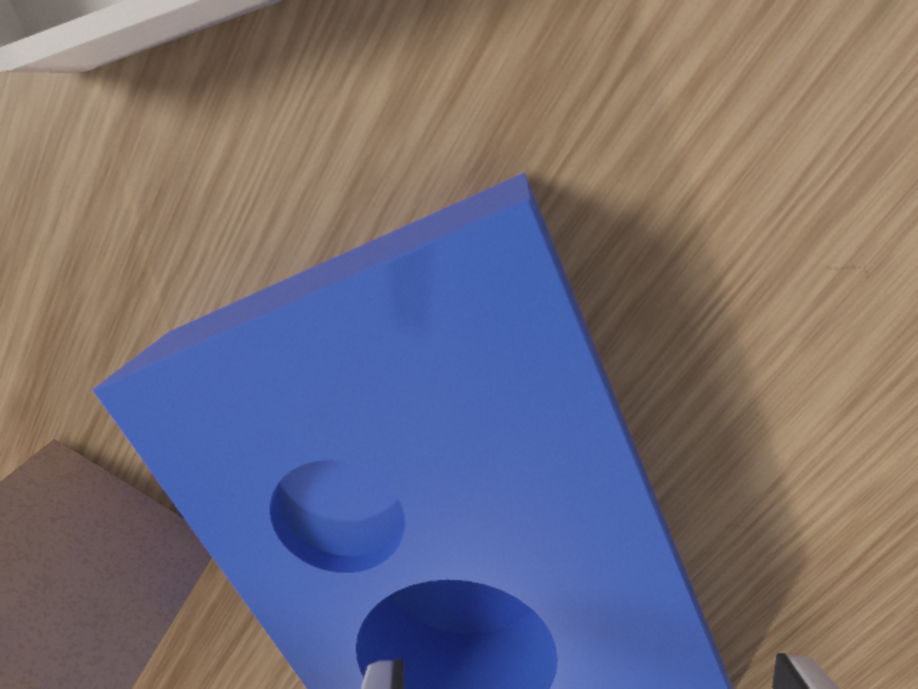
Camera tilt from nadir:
23°
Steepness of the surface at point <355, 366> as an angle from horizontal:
0°
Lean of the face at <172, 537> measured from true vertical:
0°
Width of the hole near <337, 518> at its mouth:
0.03 metres
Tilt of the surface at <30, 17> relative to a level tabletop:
0°
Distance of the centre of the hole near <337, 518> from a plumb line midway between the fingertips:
0.06 metres
